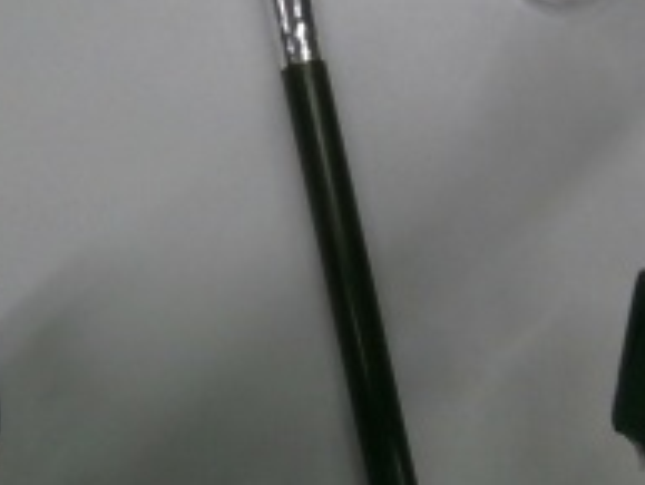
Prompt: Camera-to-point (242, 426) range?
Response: 4 inches

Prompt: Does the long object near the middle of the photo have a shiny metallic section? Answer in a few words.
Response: Yes, at its upper end.

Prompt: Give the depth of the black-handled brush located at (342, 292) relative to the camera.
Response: 5 inches

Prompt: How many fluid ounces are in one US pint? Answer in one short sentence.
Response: One US pint contains 16 US fluid ounces.

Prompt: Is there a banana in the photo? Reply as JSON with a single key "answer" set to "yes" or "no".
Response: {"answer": "no"}

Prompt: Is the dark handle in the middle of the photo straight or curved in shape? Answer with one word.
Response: Straight

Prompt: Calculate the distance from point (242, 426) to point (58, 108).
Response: 2 inches

